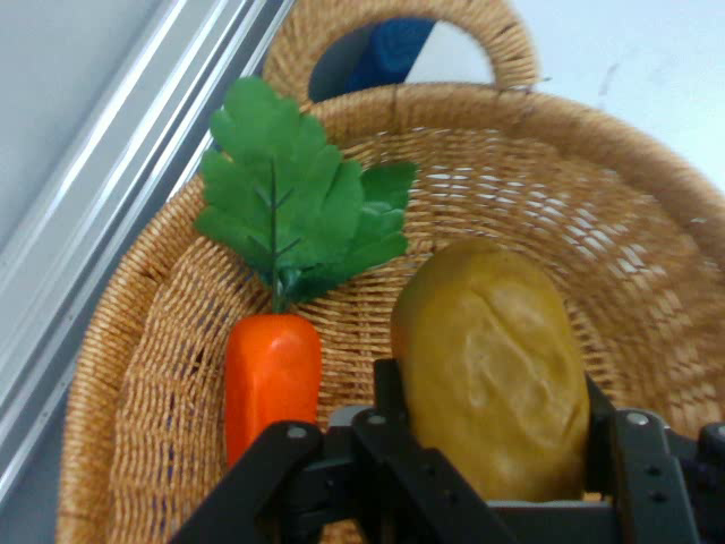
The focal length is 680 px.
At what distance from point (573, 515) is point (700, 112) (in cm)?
30.1

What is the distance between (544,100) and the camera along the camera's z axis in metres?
0.272

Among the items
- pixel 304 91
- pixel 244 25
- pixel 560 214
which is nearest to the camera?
pixel 304 91

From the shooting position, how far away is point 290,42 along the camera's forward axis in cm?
26.3

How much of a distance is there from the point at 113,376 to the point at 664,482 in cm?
21.9

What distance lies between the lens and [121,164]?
479 mm

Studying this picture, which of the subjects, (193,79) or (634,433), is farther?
(193,79)

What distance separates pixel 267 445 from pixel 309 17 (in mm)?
183

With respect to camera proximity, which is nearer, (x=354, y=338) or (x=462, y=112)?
(x=462, y=112)

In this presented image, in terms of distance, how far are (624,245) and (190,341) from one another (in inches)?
7.67

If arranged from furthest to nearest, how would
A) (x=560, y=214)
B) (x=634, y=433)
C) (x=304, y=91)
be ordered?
(x=560, y=214) > (x=304, y=91) > (x=634, y=433)

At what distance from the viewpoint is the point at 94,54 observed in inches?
17.72

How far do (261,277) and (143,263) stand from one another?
0.053 m

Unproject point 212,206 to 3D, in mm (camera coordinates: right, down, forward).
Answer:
(-64, -27, 291)

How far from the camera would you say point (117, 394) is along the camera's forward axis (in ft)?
0.900

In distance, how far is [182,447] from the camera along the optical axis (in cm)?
30.3

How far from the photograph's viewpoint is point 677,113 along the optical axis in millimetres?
352

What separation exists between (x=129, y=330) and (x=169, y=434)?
53mm

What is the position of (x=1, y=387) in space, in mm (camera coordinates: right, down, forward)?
(-207, 66, 396)

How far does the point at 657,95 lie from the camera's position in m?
0.357

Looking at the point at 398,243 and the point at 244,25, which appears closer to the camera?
the point at 398,243

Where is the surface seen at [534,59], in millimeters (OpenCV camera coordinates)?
(65, -81, 263)

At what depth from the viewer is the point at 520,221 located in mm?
320
